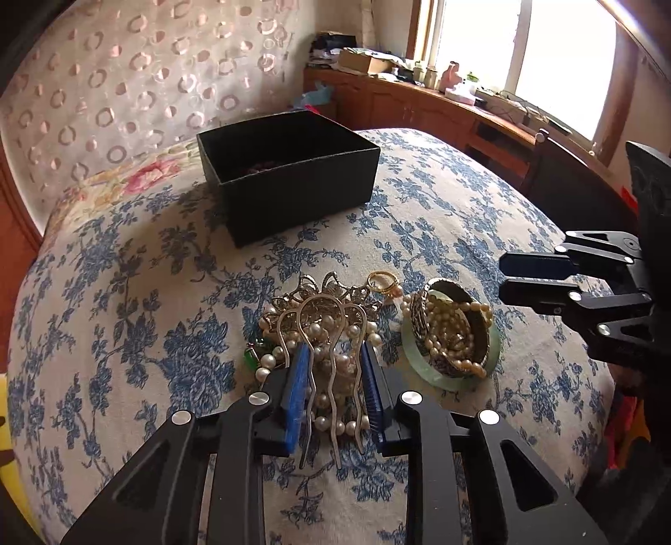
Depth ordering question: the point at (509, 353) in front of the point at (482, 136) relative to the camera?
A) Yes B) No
A
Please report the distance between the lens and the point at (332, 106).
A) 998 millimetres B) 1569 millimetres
B
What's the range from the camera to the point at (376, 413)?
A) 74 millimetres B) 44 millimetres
A
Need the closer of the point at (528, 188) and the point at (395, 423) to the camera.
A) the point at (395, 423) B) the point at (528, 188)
A
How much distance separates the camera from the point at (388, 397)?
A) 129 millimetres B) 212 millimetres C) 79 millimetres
C
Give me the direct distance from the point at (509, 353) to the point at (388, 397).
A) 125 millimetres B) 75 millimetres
A
